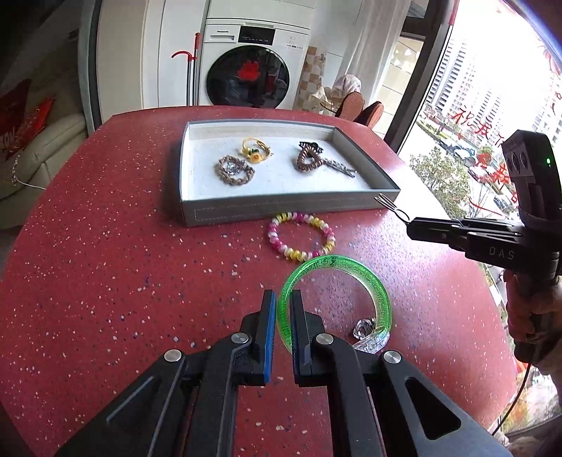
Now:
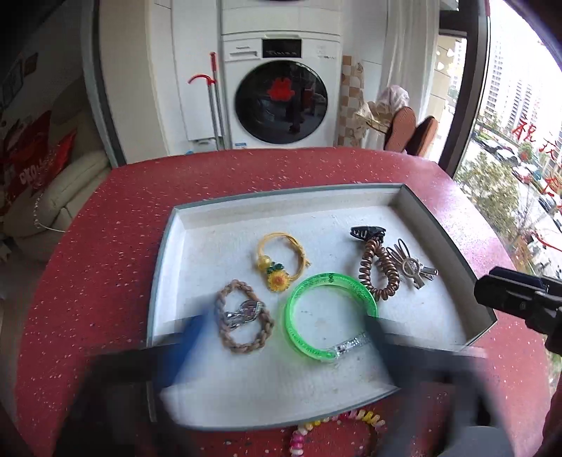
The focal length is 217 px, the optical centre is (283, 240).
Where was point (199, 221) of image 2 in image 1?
[199, 134]
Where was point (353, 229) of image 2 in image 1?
[300, 143]
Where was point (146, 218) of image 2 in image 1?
[155, 137]
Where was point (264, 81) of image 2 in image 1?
[236, 62]
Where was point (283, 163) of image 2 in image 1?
[253, 114]
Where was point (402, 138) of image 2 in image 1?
[349, 117]
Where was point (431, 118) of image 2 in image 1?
[378, 103]
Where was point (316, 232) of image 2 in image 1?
[276, 144]
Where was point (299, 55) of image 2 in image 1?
[270, 43]
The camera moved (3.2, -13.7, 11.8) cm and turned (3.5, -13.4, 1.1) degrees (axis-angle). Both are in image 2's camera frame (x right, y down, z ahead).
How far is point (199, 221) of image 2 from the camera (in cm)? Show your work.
In image 1: (199, 134)
Lens distortion: too large to triangulate
Estimated depth: about 23.5 cm
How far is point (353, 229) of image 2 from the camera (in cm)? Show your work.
In image 1: (300, 143)
Lens distortion: too large to triangulate
Estimated depth: about 22.3 cm
